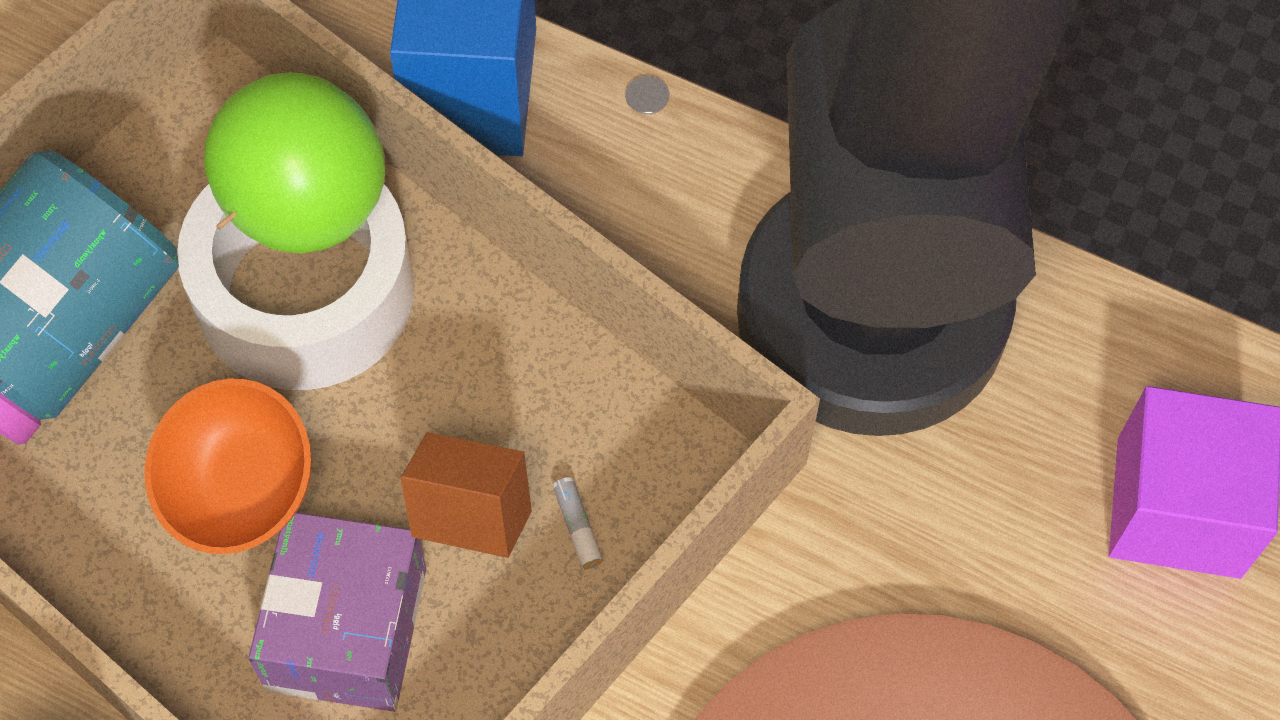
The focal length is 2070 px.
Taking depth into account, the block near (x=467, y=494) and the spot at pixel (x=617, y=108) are 11 in apart.
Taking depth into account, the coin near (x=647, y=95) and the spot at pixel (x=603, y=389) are 7 in apart.
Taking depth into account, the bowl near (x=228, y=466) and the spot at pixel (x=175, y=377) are 4 in apart.
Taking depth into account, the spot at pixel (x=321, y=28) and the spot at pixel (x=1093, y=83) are 51 in apart.
